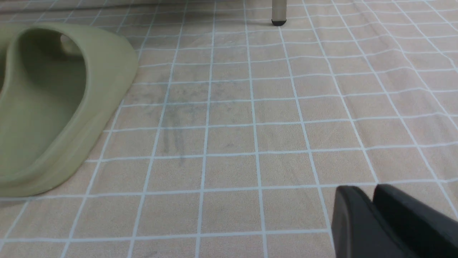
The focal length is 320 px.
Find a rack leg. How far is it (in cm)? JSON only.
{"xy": [278, 12], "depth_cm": 47.5}
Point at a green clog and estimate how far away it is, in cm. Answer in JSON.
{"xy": [54, 108], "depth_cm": 33.6}
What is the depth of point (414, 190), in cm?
26.2
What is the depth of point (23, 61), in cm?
31.2
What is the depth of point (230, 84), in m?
0.38
